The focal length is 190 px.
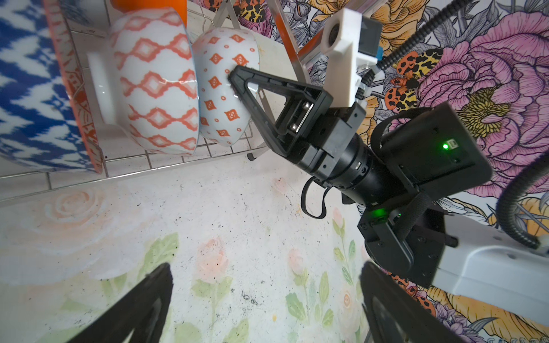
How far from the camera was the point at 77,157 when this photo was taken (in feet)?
0.353

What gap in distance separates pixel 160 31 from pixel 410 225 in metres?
0.255

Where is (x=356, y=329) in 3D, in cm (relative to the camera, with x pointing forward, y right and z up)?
(39.3, 18.2, -31.5)

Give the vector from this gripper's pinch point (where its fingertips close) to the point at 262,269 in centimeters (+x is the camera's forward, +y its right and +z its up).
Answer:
(19.8, -0.7, -9.7)

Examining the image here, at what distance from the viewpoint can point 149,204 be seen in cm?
22.2

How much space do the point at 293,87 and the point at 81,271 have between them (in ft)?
0.798

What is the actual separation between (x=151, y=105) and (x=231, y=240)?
20.1 cm

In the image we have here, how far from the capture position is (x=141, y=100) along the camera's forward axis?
127 millimetres

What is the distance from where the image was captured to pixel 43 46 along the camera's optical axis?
8.4 centimetres

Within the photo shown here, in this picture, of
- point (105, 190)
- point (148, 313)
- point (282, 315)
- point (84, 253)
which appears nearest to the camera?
point (148, 313)

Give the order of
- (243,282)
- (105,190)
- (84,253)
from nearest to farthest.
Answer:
(84,253)
(105,190)
(243,282)

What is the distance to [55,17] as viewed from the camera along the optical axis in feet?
0.303

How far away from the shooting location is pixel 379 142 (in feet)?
0.642

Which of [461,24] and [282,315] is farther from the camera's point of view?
[461,24]

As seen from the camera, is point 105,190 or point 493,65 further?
point 493,65

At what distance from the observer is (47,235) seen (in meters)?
0.165

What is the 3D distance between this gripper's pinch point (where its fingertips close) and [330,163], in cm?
9.5

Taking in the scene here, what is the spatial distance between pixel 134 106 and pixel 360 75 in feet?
0.641

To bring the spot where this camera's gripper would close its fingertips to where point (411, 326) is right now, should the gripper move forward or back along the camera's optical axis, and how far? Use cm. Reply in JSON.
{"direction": "back", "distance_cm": 2.9}

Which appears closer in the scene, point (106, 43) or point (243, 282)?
point (106, 43)

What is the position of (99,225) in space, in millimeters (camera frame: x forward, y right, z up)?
(189, -164, -55)

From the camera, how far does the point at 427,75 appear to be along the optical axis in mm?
484

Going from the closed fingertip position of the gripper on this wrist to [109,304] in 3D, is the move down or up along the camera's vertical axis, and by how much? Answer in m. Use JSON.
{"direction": "down", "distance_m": 0.069}

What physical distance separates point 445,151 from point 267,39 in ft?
1.618

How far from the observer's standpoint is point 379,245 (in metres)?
0.198

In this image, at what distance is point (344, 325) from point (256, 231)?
26.3 cm

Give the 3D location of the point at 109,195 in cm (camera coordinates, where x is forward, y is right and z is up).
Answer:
(20.1, -16.4, -2.9)
